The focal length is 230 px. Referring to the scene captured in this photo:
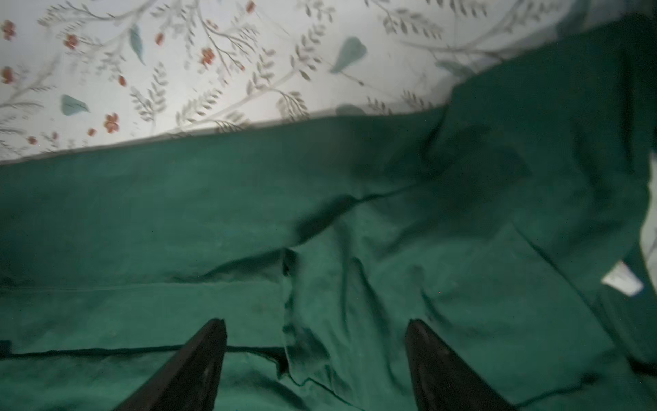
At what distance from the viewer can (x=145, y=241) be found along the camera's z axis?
203 mm

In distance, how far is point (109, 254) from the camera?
0.210 m

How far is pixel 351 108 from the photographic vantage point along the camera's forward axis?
17.7 centimetres

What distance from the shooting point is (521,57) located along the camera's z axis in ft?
0.502

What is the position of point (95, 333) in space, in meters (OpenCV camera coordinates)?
(-0.210, 0.118, 0.218)

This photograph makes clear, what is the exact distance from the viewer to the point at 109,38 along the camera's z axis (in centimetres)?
20.7

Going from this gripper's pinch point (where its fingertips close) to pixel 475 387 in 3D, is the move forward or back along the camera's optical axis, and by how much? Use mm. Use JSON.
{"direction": "back", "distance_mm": 32}

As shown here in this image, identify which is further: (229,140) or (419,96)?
(229,140)

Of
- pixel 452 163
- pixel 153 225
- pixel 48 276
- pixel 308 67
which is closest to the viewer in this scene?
pixel 452 163

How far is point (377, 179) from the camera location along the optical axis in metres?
0.168

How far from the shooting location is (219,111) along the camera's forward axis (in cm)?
19.4

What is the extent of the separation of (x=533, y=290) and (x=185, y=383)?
0.193 meters

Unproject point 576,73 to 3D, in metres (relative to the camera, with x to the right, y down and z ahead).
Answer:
(0.164, -0.075, 0.146)

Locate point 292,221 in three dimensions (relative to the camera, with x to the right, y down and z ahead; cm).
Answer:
(-2.0, 1.6, 18.3)

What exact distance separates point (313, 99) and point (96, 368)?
302 millimetres

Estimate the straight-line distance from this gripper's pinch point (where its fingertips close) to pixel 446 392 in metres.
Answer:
0.047

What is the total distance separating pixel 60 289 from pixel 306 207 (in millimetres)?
253

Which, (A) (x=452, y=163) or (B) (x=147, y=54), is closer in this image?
(A) (x=452, y=163)

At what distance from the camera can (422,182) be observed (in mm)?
161

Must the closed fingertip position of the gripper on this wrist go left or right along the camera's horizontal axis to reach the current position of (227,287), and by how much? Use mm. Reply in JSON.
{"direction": "left", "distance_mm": 74}

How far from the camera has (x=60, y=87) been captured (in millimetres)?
217

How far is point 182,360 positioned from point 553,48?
0.817ft

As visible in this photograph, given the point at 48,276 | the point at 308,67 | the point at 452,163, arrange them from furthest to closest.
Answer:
the point at 48,276 → the point at 308,67 → the point at 452,163

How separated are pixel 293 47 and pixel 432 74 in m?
0.107

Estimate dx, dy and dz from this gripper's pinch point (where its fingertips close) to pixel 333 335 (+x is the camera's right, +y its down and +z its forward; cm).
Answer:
(1.4, 4.7, 8.3)

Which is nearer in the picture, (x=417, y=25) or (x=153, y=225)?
(x=417, y=25)

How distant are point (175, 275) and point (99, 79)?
18.1 centimetres
